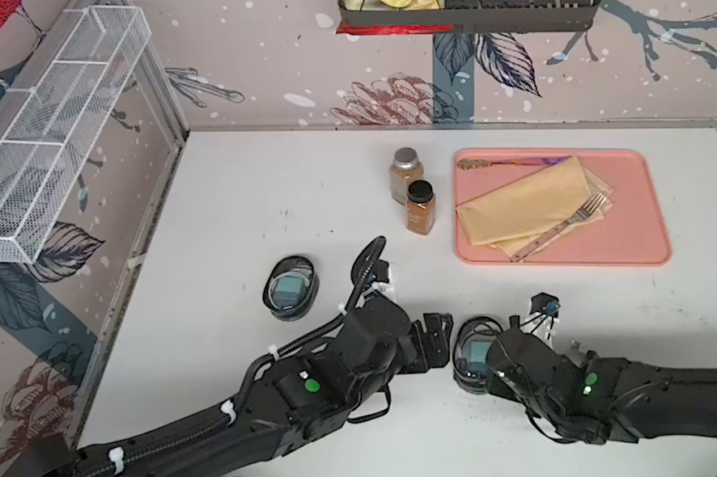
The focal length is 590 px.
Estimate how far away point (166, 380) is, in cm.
89.9
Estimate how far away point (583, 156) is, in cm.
116.9
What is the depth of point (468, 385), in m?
0.872
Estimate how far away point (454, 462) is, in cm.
82.5
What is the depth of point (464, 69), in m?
1.172
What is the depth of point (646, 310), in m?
0.963
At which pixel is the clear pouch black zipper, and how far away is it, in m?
(290, 287), 0.969 m
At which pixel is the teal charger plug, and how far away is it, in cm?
(288, 291), 95.7 cm
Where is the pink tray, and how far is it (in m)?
(514, 205), 1.092 m
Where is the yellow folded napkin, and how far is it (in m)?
(516, 205), 1.092 m
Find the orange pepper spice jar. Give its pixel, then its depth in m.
(422, 206), 1.002 m
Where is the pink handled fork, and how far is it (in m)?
(592, 205), 1.076 m
